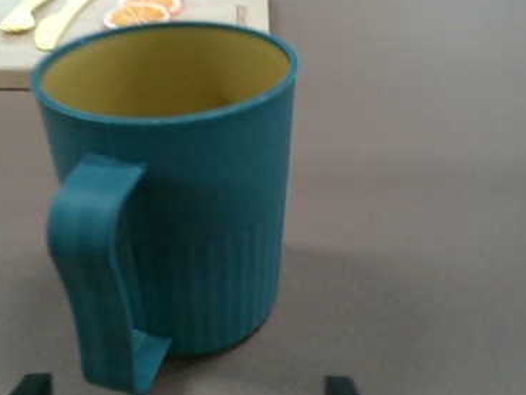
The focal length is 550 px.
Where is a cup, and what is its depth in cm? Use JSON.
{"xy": [169, 195], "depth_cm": 15.0}
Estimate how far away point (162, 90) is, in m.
0.20
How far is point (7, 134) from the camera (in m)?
0.34
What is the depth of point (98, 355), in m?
0.16
